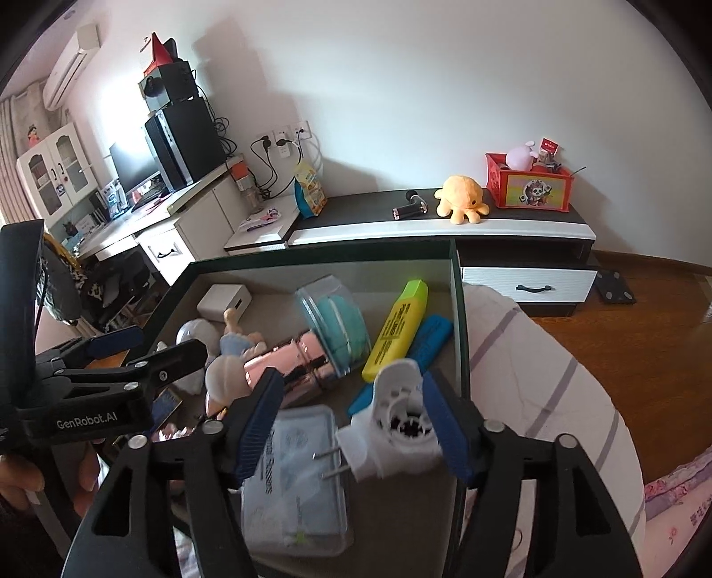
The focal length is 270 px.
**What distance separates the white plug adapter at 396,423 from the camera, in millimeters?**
124 mm

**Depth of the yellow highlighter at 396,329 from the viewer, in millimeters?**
188 mm

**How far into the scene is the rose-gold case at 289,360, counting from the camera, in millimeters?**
167 mm

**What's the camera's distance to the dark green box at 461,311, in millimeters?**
161 mm

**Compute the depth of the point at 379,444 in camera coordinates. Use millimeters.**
113 mm

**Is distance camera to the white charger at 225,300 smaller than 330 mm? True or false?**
true

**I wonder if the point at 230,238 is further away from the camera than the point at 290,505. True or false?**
true

